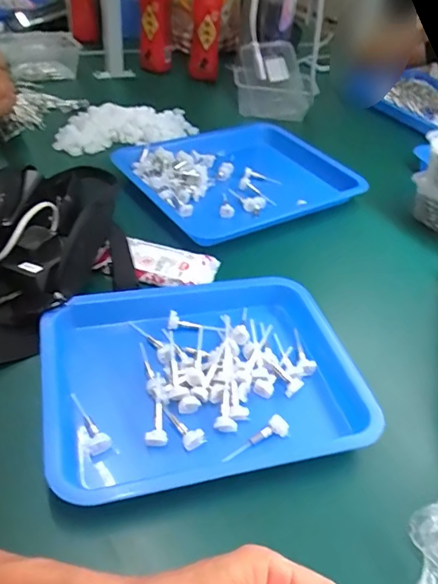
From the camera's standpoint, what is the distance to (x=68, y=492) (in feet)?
1.064

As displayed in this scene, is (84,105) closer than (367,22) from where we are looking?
Yes

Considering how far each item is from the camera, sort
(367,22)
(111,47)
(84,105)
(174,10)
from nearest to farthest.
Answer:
(84,105)
(111,47)
(174,10)
(367,22)

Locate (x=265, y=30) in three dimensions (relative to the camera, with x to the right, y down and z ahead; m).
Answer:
(0.114, -0.635, 1.191)

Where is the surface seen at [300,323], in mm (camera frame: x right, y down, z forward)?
(90, 35, 510)

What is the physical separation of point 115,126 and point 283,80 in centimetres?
43.7

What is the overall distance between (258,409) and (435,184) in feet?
1.559

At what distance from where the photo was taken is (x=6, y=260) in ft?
1.590

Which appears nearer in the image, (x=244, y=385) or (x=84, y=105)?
(x=244, y=385)

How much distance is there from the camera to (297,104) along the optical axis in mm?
1108

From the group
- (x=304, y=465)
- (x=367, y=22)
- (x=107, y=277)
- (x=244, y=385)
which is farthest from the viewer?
(x=367, y=22)

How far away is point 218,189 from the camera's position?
2.375 feet

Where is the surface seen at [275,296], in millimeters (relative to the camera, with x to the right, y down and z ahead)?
(64, 6, 526)

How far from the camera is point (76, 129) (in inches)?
31.66

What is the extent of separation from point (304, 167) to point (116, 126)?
0.361 m

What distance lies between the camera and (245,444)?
39.4 cm

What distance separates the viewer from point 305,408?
0.433m

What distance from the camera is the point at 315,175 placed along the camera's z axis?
3.080 ft

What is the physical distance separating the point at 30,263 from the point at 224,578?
37.1 cm

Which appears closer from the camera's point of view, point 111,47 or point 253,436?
point 253,436

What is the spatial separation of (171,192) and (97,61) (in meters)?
0.569

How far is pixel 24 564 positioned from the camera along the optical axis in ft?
0.805

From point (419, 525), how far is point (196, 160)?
23.56 inches
